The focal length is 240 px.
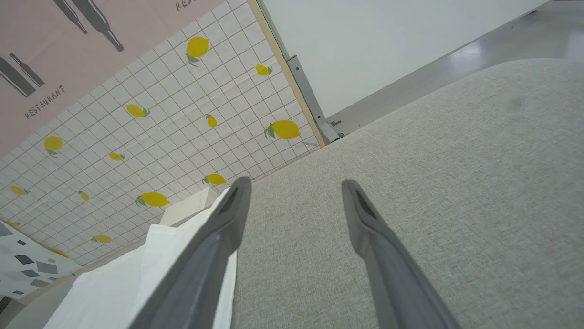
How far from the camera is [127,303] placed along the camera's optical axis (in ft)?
0.92

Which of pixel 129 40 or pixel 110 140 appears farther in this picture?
pixel 110 140

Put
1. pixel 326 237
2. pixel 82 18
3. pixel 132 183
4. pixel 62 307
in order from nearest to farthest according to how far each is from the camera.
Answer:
pixel 326 237 → pixel 62 307 → pixel 82 18 → pixel 132 183

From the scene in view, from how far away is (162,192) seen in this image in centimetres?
91.0

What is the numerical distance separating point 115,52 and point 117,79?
0.08m

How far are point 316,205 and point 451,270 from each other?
0.438ft

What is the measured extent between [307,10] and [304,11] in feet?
0.04

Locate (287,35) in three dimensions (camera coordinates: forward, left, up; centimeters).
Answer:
(83.1, 1.4, 46.2)

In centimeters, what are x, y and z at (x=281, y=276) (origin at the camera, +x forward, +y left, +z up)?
(20.8, 0.9, -10.0)

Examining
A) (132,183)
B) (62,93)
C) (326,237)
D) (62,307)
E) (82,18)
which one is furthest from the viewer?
(132,183)

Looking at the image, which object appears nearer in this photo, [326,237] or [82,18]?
[326,237]

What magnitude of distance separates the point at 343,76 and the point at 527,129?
0.79m

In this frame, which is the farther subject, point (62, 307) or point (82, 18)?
point (82, 18)

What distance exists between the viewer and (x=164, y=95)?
2.356ft

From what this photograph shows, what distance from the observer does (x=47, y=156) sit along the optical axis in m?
0.76

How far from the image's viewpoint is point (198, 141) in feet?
2.67

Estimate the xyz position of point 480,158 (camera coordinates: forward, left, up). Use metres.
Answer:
(0.214, -0.174, 0.006)

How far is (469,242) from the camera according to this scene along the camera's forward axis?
6.46 inches

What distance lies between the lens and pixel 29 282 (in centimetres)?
109.0

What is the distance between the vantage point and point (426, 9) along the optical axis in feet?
2.78

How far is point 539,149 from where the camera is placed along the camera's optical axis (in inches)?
7.62

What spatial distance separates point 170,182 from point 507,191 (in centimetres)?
95.3

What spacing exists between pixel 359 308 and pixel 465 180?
0.14 metres
